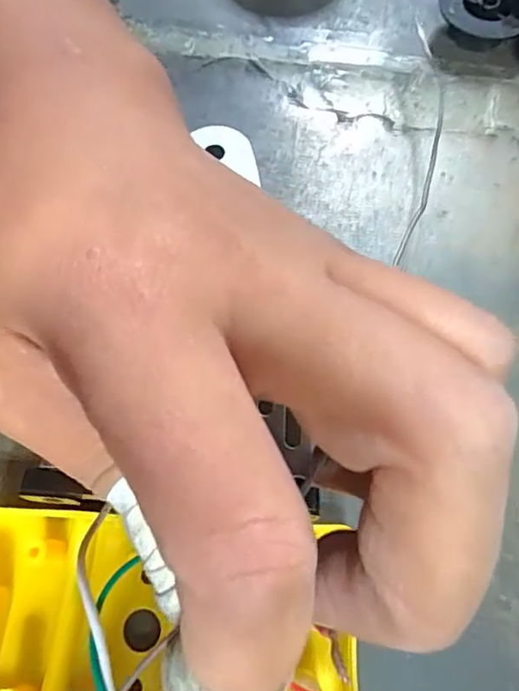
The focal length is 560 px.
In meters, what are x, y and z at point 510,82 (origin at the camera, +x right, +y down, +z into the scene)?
(0.102, -0.108, 0.223)

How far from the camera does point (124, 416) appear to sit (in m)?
0.079

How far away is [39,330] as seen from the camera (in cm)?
9.0

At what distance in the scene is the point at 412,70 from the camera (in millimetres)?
225

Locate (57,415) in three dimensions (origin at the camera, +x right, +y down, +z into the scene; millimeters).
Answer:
(-39, 13, 109)

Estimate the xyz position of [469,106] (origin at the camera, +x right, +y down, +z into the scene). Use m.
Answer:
(0.084, -0.096, 0.220)

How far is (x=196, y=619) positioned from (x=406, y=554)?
2.8cm

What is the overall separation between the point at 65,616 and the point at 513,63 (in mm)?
260

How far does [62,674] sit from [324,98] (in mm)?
216

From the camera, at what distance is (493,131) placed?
21.8 centimetres

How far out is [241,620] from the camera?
7.4 centimetres

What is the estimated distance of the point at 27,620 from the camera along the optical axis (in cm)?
16.8

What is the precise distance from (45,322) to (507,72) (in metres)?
0.222

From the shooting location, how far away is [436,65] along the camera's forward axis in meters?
0.228

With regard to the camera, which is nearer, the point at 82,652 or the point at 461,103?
the point at 82,652

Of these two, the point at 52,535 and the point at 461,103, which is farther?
the point at 461,103

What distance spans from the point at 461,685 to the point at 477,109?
196 mm

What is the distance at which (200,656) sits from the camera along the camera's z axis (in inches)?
3.16

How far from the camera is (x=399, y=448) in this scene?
7.2cm

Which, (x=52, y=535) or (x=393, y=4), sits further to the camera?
(x=393, y=4)

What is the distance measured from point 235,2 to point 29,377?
21.6 centimetres
